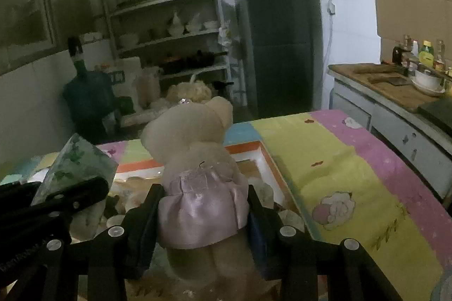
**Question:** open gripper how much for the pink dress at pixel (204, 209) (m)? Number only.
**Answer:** 0.041

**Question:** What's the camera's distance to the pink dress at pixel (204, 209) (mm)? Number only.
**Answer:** 90

